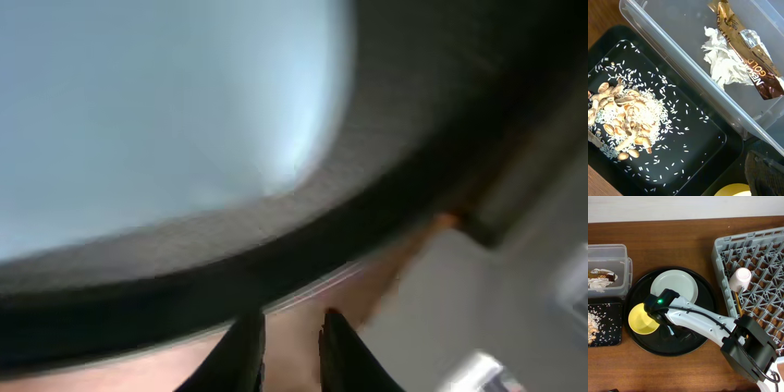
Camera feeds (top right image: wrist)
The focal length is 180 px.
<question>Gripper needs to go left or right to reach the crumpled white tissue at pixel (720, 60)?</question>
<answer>Right</answer>
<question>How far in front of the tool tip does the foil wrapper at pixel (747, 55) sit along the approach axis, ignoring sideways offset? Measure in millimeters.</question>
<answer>About 181 millimeters</answer>
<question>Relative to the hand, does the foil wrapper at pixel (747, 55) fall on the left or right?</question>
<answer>Right</answer>
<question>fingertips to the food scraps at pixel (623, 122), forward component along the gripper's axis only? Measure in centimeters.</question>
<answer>About 17.2 centimeters</answer>
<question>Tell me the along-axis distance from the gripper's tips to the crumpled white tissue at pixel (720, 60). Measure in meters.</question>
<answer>About 0.196 meters</answer>
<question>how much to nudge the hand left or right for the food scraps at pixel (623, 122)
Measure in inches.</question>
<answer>Left: 2.4 inches</answer>
